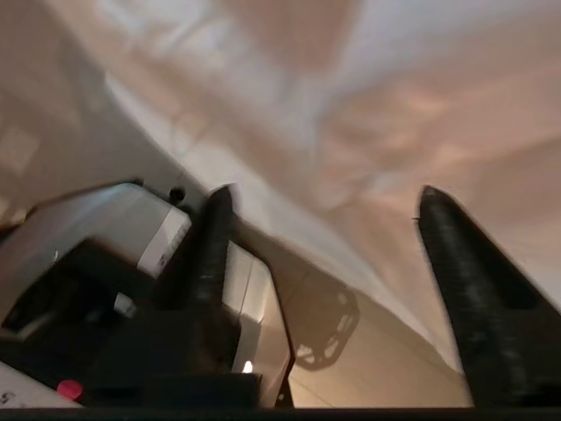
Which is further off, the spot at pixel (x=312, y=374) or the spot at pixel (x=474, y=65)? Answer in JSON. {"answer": "spot at pixel (x=312, y=374)"}
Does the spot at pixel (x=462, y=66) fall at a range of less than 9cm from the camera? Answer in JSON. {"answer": false}
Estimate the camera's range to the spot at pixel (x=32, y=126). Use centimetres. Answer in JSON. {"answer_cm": 80.3}
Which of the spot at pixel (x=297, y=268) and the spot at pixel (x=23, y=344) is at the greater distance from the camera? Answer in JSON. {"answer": "spot at pixel (x=297, y=268)"}
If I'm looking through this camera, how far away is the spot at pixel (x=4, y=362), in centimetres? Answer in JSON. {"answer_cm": 36.1}
